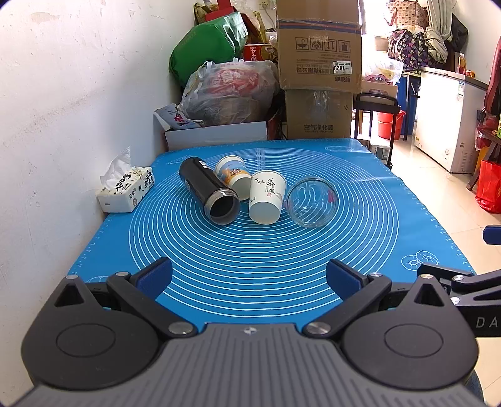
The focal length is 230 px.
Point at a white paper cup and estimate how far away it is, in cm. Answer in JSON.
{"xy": [266, 184], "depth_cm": 39.0}
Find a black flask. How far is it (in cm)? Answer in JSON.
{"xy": [219, 201], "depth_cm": 39.7}
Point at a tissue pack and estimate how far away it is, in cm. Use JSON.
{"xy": [136, 181], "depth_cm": 48.0}
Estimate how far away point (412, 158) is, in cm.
166.1
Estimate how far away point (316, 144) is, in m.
0.703
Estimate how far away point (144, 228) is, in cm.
41.3
